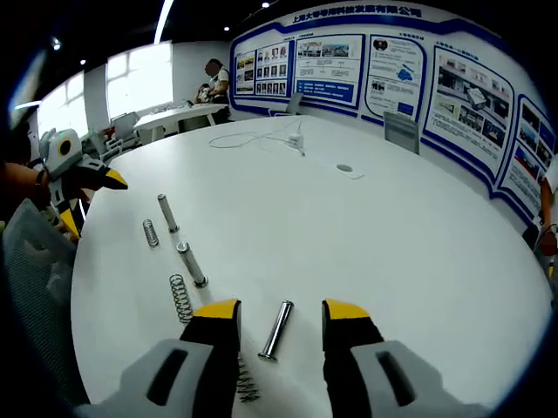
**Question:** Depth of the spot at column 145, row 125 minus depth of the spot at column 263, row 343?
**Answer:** 1289 millimeters

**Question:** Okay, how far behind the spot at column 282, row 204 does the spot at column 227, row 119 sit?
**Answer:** 2186 millimeters

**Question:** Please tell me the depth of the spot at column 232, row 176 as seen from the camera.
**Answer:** 356 millimeters

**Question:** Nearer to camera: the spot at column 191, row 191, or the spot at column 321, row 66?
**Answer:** the spot at column 191, row 191

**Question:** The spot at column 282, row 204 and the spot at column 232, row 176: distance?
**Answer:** 136 millimeters

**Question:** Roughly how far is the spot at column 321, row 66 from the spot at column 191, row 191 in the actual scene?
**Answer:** 2587 millimeters

